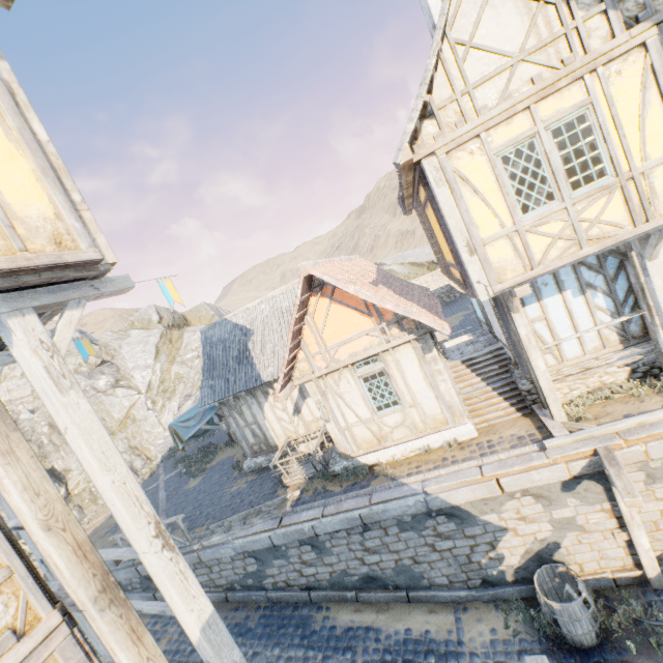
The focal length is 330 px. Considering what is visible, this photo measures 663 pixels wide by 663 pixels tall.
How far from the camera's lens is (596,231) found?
6.08 metres

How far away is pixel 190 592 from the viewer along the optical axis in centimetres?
372

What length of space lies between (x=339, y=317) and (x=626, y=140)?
6723mm

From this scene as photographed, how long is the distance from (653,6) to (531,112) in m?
2.04

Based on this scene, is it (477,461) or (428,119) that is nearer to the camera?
(428,119)

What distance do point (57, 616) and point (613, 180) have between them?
944 centimetres

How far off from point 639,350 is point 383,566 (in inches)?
337

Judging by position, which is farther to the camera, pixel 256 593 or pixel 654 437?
pixel 256 593

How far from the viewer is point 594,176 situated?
5.89 meters

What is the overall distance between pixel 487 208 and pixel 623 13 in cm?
334

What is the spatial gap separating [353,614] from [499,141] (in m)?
11.8

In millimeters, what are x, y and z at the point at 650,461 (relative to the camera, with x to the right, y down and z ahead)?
(6531, 2666, 6797)

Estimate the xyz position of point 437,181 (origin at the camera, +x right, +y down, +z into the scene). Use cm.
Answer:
(207, -292, 648)

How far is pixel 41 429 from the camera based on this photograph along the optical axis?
30906mm

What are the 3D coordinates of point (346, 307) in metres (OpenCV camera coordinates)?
(0.42, -0.68, 9.27)

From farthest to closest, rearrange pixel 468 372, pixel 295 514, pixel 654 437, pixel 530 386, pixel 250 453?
pixel 250 453 > pixel 468 372 > pixel 295 514 > pixel 530 386 > pixel 654 437

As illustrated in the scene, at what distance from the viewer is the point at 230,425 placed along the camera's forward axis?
49.3 feet

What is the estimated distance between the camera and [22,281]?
3.17 metres

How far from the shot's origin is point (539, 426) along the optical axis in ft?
28.1

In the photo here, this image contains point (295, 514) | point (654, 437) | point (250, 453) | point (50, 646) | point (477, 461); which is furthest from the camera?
point (250, 453)

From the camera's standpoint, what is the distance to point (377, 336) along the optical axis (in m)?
9.24

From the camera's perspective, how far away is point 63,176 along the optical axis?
3.83m

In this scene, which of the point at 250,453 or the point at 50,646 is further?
the point at 250,453
